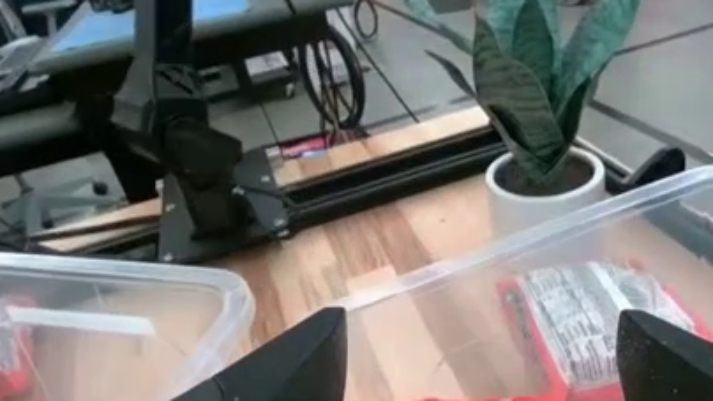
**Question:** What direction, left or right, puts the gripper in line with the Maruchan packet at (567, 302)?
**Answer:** right

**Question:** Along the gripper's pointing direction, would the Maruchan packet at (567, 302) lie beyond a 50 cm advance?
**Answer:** No.

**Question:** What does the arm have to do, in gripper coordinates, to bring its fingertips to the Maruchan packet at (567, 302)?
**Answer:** Right: 8.5 cm; down: 12.4 cm; forward: 25.7 cm.

